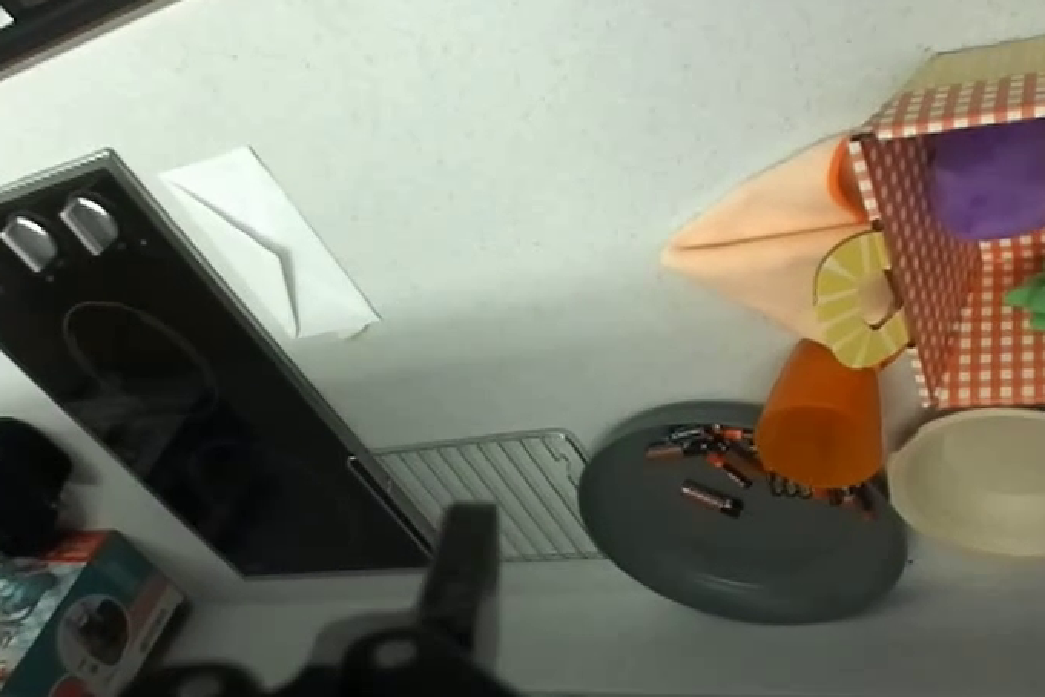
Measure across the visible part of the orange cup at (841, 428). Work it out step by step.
Real size ≈ 7.7 cm
Edges: (770, 396), (881, 446)
Size in pixels = √((881 - 770)² + (446 - 396)²) = 122 px
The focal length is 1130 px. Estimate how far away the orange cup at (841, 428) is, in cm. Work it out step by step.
Depth = focal length × real size / size in pixels = 1130 × 7.7 / 122 = 71.3 cm
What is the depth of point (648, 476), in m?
0.88
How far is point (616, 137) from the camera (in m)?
0.67
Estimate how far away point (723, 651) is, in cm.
95.6
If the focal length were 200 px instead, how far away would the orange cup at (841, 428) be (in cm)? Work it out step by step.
Depth = focal length × real size / size in pixels = 200 × 7.7 / 122 = 12.6 cm
